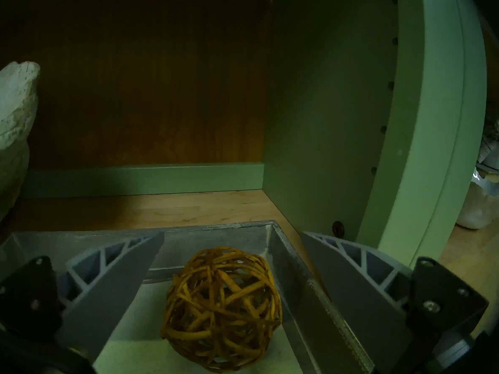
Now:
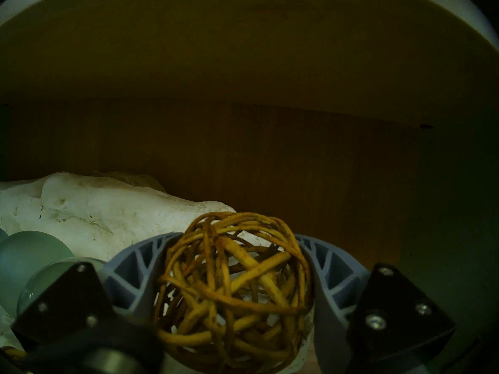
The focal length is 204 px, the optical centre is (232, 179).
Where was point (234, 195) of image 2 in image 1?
[82, 85]
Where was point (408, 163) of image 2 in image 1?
[259, 35]
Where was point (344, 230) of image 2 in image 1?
[199, 109]
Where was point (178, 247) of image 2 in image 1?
on the gripper
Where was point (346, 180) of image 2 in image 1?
[192, 55]
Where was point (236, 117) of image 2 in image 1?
[78, 8]
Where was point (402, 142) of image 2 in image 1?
[251, 14]
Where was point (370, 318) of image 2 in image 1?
on the gripper
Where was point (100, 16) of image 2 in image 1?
out of view
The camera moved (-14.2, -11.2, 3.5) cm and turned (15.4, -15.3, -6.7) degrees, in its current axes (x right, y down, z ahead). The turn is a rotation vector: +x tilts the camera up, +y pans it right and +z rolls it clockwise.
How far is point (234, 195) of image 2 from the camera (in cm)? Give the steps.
Same point in image 1: (82, 85)
Lens distortion: too large to triangulate
Depth by eye ≈ 34.8 cm
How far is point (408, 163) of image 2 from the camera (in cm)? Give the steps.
Same point in image 1: (259, 35)
Lens distortion: too large to triangulate
Depth by eye ≈ 31.0 cm
